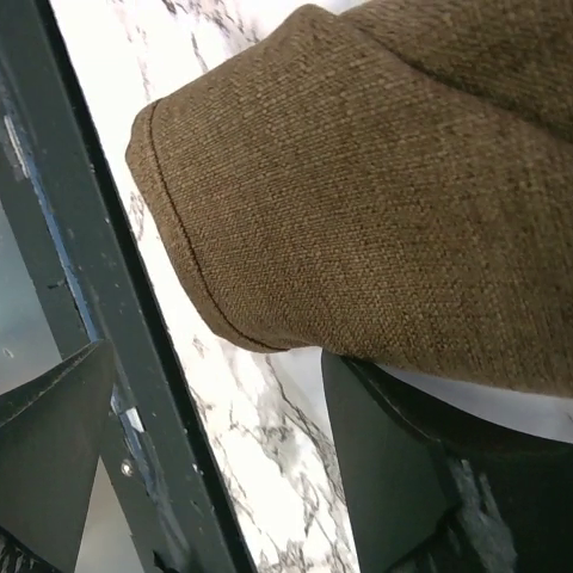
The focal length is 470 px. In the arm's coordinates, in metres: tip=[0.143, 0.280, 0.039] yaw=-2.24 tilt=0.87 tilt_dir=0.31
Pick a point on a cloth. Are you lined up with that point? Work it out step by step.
Cloth: pixel (382, 188)
Where the gripper would land if it went straight down: (226, 345)
Offset right in the picture ≈ 0.051 m
Offset up in the picture ≈ 0.061 m
Picture right, in the arm's axes = (cos(yaw), sin(yaw)) = (cos(-2.24), sin(-2.24)) = (-0.620, -0.784)
Picture up, in the arm's axes = (-sin(yaw), cos(yaw)) = (0.784, -0.620)
Move = offset right * picture right + offset up * picture up = 0.051 * (-0.620, -0.784) + 0.061 * (0.784, -0.620) = (0.016, -0.078) m
Target = tip + move = (0.143, 0.280) + (0.016, -0.078) = (0.159, 0.202) m
Length of the move = sqrt(0.016^2 + (-0.078)^2) = 0.080 m
Lined up (within 0.02 m)? 0.080 >= 0.02, so no
